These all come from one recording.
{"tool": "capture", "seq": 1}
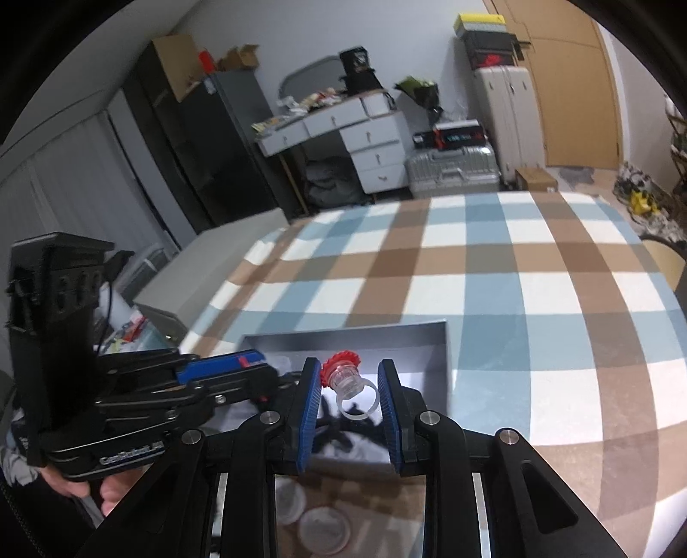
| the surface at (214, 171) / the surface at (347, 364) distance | 2.316 meters |
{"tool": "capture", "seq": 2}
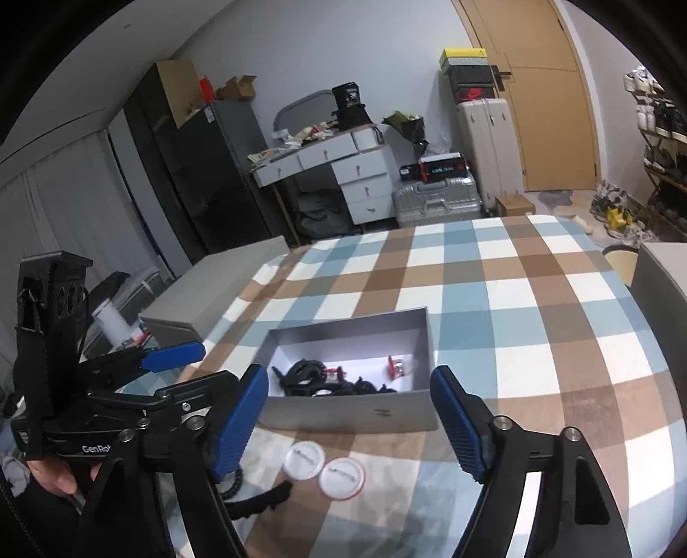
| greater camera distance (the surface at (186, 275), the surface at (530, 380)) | The surface at (186, 275) |
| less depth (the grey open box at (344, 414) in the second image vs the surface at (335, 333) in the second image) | The grey open box at (344, 414) in the second image |
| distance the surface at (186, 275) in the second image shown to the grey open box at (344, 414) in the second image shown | 0.809 meters |
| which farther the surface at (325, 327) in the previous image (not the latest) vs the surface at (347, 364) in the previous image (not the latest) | The surface at (325, 327) in the previous image (not the latest) |
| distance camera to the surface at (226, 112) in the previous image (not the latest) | 1.374 meters |
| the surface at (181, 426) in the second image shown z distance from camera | 0.066 meters |
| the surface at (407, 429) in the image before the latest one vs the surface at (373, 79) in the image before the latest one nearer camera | The surface at (407, 429) in the image before the latest one |
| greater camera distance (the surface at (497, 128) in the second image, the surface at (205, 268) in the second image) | The surface at (497, 128) in the second image |
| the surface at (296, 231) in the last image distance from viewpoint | 2.097 meters |
